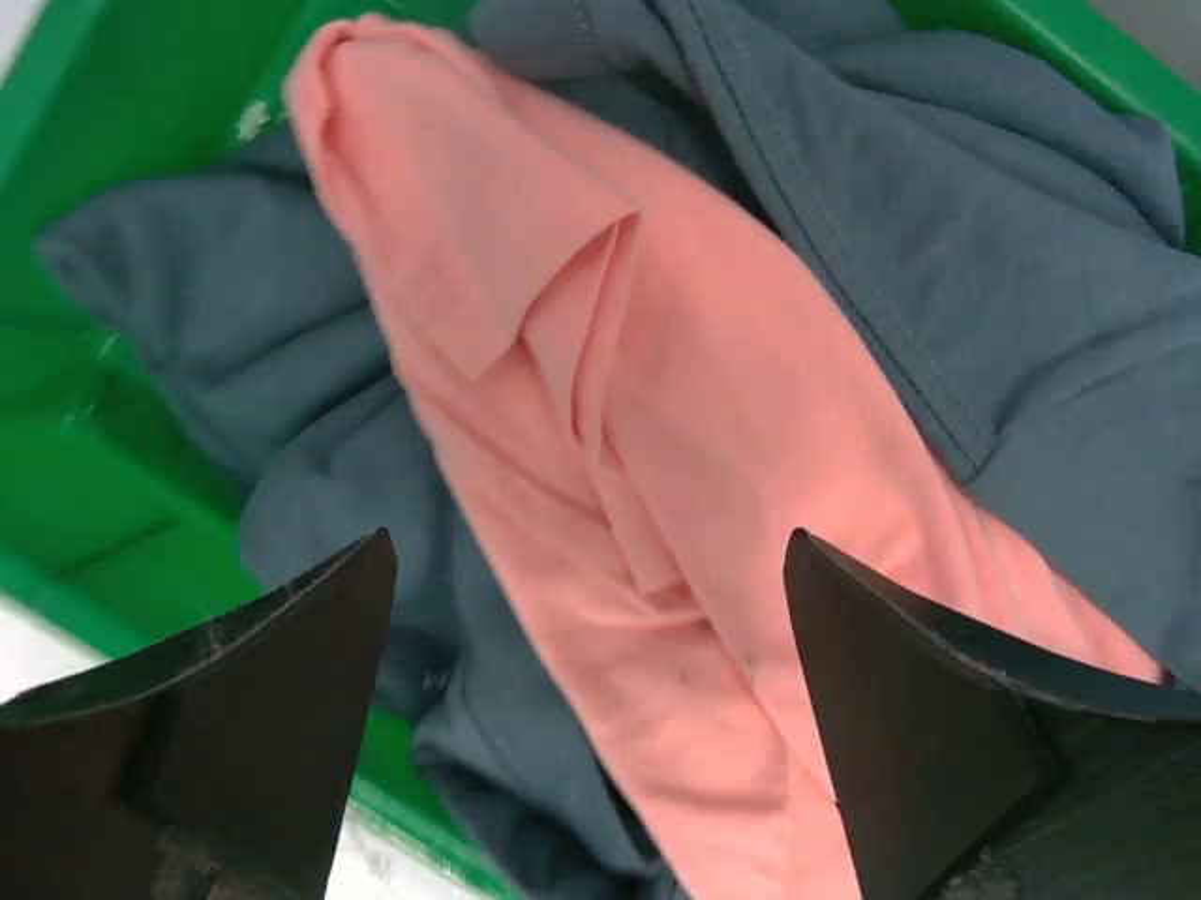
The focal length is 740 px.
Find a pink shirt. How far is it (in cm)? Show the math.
Location: (648, 398)
Edge pixels: (480, 544), (823, 288)
Size in the image = √((823 - 480)² + (544 - 288)²) = 428 px
Physical size ≈ 9.7 cm
Depth = focal length · physical size / size in the image = 740 · 9.7 / 428 = 16.8 cm
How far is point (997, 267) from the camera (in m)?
0.162
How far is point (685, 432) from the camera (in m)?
0.164
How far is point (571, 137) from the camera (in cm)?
16.4
